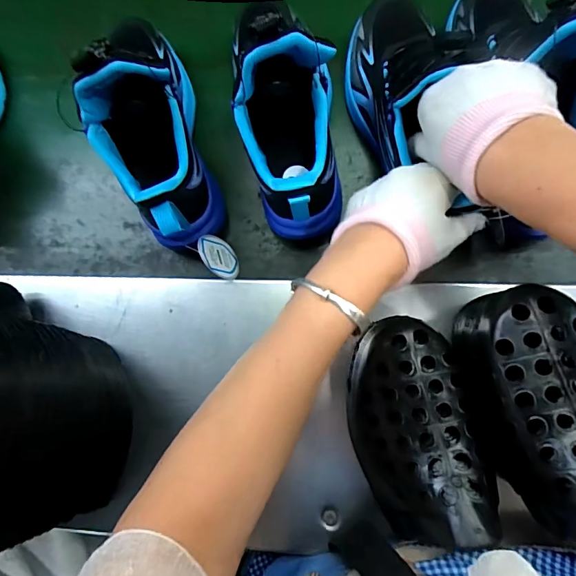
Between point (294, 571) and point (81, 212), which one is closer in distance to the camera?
point (294, 571)

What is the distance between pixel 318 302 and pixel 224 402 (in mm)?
81

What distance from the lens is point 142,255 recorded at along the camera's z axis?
0.44 meters

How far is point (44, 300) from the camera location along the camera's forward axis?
0.43 meters

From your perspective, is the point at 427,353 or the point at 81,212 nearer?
the point at 427,353

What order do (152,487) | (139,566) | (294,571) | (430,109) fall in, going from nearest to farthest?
(139,566) < (152,487) < (430,109) < (294,571)

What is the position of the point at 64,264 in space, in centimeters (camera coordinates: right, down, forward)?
(-23.7, -2.4, 44.5)

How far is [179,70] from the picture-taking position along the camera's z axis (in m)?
0.44

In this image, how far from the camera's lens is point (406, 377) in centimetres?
28.5

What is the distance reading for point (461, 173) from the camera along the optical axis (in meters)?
0.26

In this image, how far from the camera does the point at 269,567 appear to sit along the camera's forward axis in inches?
15.58

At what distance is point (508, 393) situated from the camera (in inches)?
9.93

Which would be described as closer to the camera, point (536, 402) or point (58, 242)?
point (536, 402)

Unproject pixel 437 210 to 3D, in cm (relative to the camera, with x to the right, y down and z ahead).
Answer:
(10.2, -5.3, 28.5)

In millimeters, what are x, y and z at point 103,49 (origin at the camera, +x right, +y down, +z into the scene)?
(-139, -179, 314)

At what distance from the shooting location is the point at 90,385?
0.34 m

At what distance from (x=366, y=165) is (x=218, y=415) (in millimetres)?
305

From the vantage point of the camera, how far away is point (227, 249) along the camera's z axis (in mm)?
415

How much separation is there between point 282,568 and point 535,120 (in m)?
0.41

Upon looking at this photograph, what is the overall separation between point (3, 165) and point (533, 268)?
56.9 centimetres

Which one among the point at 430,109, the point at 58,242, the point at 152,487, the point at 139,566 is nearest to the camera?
the point at 139,566

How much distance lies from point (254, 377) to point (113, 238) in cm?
28.1

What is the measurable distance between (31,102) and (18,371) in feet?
1.18
